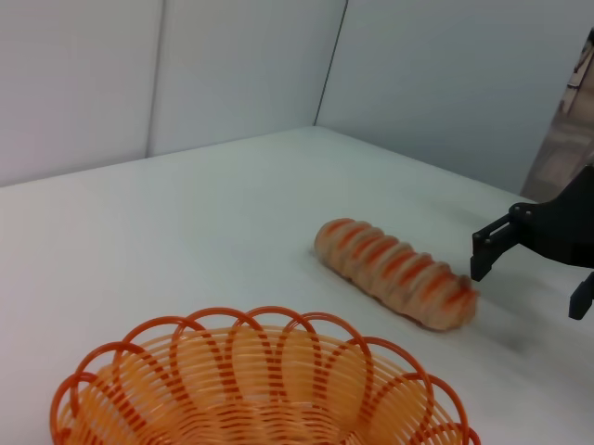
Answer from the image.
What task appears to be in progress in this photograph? A gripper appears to be handling a food-like item near a basket, possibly in order to place it inside.
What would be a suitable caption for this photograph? An orange woven basket and a striped, bread-like item rest on a white surface beside a black gripper.
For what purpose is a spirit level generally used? A spirit level is used to check whether a surface is horizontal or vertical.
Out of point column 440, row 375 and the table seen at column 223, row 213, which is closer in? point column 440, row 375
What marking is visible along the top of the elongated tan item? It bears a series of reddish-orange stripes running across its ridged surface.
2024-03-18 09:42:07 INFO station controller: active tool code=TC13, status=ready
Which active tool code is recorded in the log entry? The recorded active tool code is TC13.
